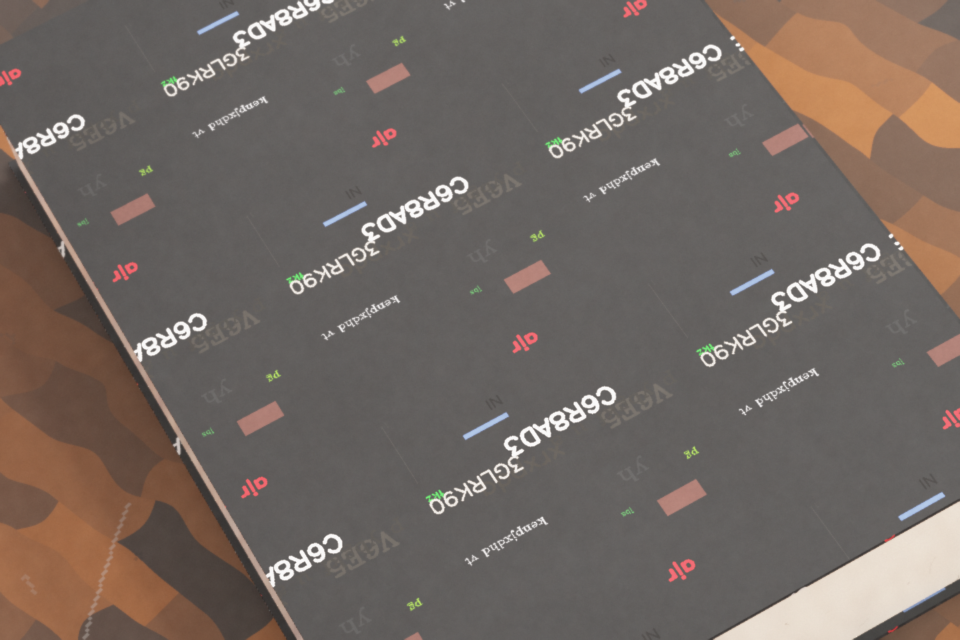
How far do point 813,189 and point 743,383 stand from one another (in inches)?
1.62

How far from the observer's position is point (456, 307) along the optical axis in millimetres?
525

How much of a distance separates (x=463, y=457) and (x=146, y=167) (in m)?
0.09

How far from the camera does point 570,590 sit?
19.38 inches

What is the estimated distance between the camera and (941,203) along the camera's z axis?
56.4 centimetres

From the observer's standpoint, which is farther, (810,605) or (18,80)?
(18,80)

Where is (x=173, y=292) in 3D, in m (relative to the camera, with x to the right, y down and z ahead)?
(-0.054, -0.005, 0.535)

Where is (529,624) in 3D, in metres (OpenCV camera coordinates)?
(0.008, 0.049, 0.490)

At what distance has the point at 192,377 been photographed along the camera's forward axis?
52.5 centimetres

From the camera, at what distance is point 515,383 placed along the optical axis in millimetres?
515

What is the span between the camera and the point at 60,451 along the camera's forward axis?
0.56m

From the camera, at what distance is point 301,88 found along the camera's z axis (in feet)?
1.82

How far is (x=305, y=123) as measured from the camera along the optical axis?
55.2cm

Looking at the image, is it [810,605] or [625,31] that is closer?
[810,605]

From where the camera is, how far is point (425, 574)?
1.632ft

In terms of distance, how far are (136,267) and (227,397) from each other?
34 mm

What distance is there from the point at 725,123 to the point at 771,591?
9.4cm

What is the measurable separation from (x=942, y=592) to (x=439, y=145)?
119 mm

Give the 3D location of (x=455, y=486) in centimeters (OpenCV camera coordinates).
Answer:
(-0.4, 2.8, 50.6)
